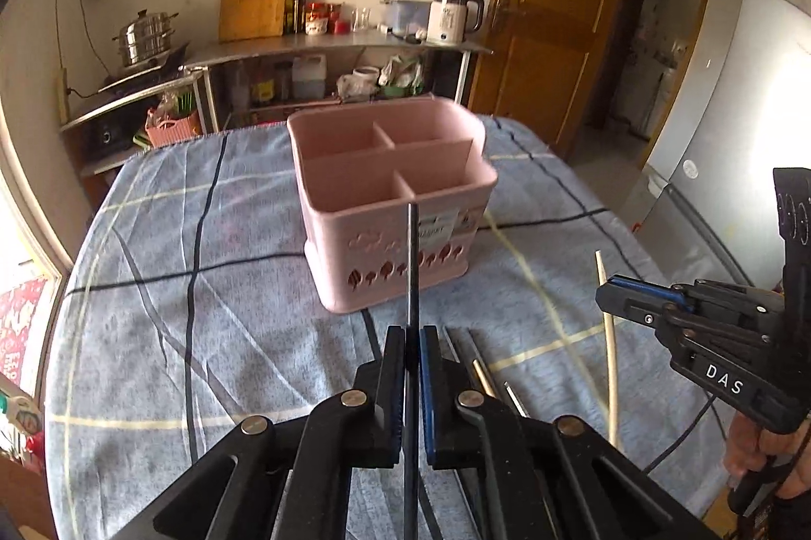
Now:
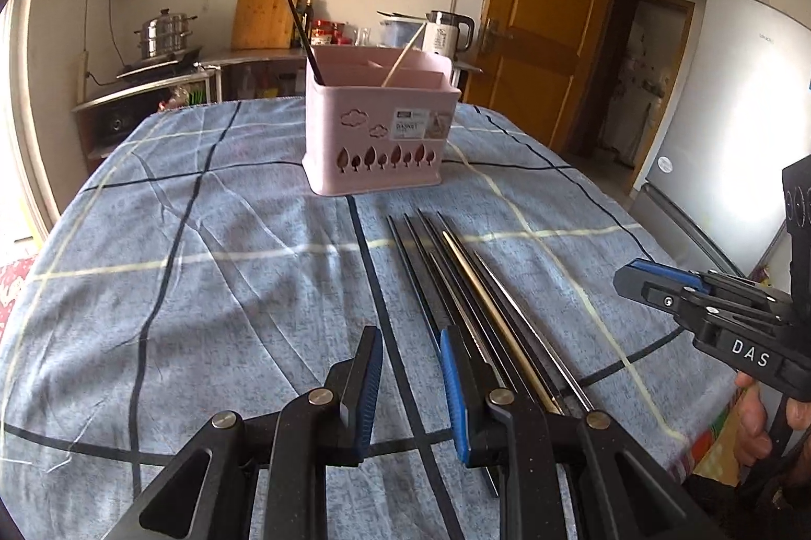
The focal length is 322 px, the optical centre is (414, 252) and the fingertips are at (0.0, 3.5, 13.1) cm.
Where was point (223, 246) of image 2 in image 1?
[240, 405]
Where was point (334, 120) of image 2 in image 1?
[340, 249]
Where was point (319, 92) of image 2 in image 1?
[320, 219]
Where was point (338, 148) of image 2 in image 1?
[348, 271]
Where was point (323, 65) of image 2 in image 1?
[319, 161]
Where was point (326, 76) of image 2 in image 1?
[326, 192]
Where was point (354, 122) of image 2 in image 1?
[364, 244]
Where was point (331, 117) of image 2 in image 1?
[335, 247]
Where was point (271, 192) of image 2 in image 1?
[275, 312]
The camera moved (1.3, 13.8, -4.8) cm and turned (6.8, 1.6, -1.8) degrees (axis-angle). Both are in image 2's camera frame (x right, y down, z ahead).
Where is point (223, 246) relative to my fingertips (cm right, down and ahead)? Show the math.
Match in image 1: (240, 405)
Lens distortion: too large to triangulate
Depth by eye ≈ 22.6 cm
Right of the camera ≈ -15.4 cm
Down from the camera ≈ -0.5 cm
From the fingertips = (right, down, depth) - fingertips = (-15.4, -0.5, 22.6) - (0.0, 3.5, 13.1) = (-15.4, -4.0, 9.5) cm
Between the fingers? no
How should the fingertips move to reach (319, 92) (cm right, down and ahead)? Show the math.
Match in image 1: (320, 219)
Lens distortion: too large to triangulate
Depth by eye ≈ 24.5 cm
Right of the camera ≈ -8.2 cm
Down from the camera ≈ -13.8 cm
From the fingertips = (right, down, depth) - fingertips = (-8.2, -13.8, 24.5) - (0.0, 3.5, 13.1) = (-8.2, -17.3, 11.4) cm
Between the fingers? no
